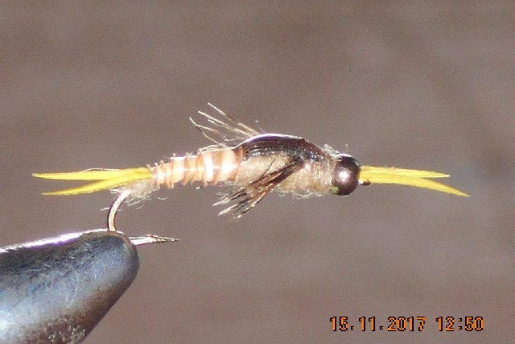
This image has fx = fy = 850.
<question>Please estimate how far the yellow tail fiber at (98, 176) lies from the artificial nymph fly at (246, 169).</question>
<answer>The vector from the yellow tail fiber at (98, 176) to the artificial nymph fly at (246, 169) has a length of 1.2 cm.</answer>
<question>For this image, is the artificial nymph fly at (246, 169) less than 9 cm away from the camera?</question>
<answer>Yes.</answer>
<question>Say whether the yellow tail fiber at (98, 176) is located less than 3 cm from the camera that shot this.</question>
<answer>No.</answer>
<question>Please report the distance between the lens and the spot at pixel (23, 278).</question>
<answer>The camera sees the spot at pixel (23, 278) at a depth of 5.5 cm.</answer>
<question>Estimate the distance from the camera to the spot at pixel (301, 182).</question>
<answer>In this image, the depth of the spot at pixel (301, 182) is roughly 7.0 cm.</answer>
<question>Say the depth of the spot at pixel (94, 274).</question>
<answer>The distance between the lens and the spot at pixel (94, 274) is 5.7 cm.</answer>
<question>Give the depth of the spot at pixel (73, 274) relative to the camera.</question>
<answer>The z-distance from the camera to the spot at pixel (73, 274) is 5.6 cm.</answer>
